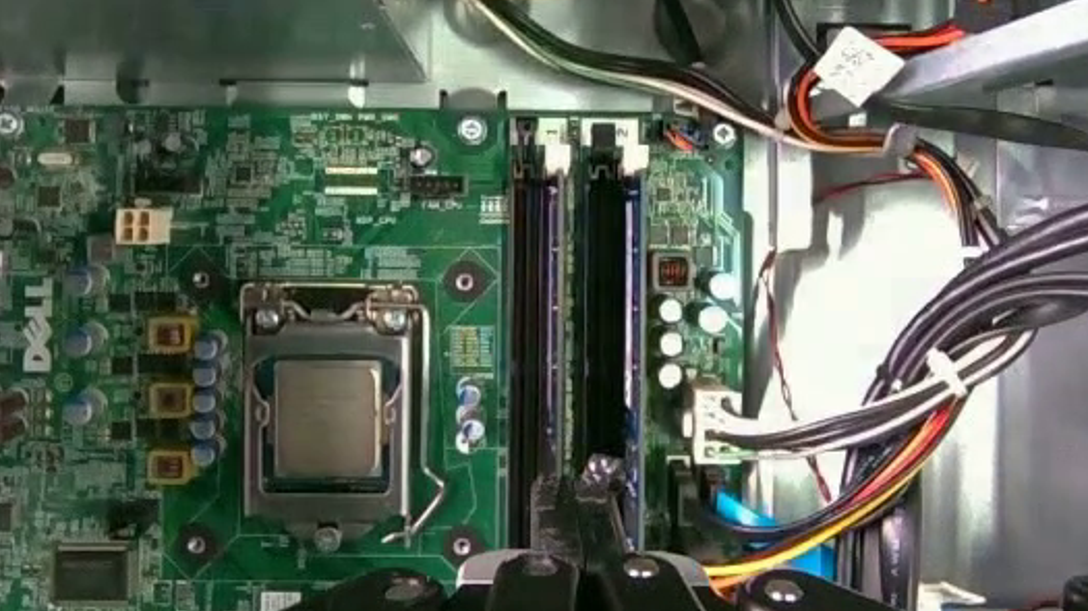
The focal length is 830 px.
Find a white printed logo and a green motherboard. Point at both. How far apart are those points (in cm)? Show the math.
White printed logo: pixel (36, 332), depth ≈ 23.2 cm
Green motherboard: pixel (141, 297), depth ≈ 23.2 cm
Offset in the image plane ≈ 3.2 cm
Depth offset = 23.2 − 23.2 = 0.0 cm
Distance = √(offset in the image plane² + depth offset²) = √(3.2² + 0.0²) = 3.2 cm
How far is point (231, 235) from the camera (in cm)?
23.4
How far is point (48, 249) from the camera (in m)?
0.232
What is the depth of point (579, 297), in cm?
23.3
